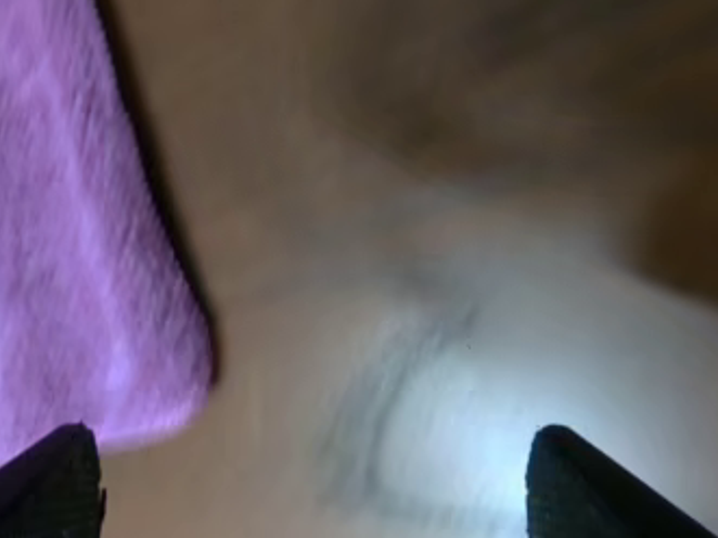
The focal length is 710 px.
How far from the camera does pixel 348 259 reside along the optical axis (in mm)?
144

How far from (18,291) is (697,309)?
158 mm

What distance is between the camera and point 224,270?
6.21 inches

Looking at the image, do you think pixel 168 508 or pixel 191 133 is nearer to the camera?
pixel 191 133

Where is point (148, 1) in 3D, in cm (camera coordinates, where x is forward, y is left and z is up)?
(14.8, 4.6, 5.9)

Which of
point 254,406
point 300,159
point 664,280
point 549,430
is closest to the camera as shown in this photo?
point 549,430

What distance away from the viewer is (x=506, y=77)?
0.122 meters

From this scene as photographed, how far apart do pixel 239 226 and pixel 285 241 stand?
1.2 centimetres

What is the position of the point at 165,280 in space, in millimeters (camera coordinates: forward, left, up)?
(161, 45, -3)

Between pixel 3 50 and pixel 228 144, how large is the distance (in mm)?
68

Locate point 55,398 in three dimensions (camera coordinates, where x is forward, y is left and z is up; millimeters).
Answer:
(183, 80, -34)

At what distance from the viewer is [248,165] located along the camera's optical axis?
0.148 meters

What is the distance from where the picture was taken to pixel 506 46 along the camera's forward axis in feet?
0.395

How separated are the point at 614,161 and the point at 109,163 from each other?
4.29 inches

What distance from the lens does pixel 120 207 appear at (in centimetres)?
16.1

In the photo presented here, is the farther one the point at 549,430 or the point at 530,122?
the point at 530,122

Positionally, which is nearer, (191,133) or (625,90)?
(625,90)

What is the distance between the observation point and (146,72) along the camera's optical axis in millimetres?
153

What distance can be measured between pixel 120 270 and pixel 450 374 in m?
0.082

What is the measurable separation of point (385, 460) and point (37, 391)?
0.098m

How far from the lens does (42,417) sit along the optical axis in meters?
0.187

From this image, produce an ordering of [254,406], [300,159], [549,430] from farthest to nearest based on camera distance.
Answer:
[254,406], [300,159], [549,430]

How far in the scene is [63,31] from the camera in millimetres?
157
